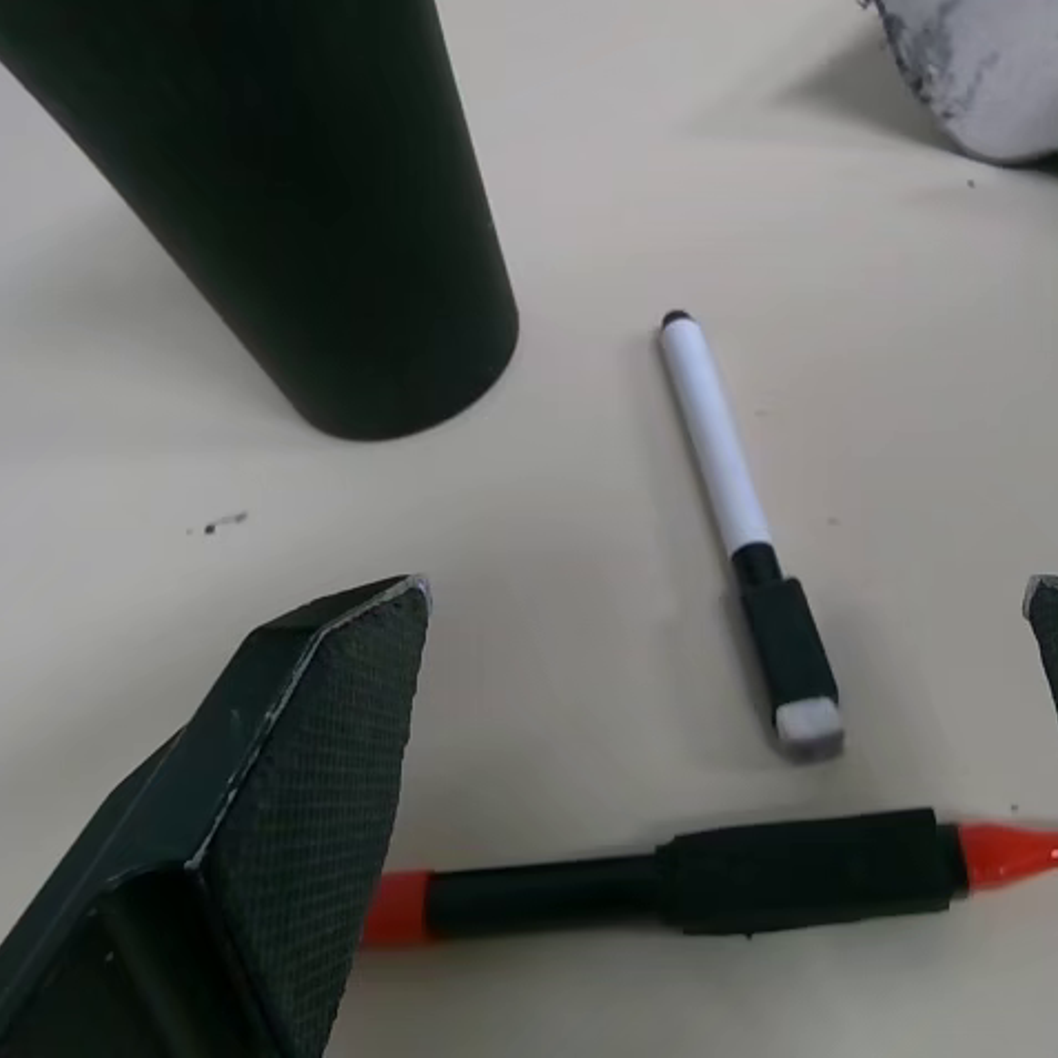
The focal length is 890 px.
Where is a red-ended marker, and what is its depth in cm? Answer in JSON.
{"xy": [797, 875], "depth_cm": 12.9}
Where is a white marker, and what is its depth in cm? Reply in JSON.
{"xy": [804, 690], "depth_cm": 14.5}
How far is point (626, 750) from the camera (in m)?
0.152
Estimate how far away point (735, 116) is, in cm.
26.0
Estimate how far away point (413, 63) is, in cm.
15.7
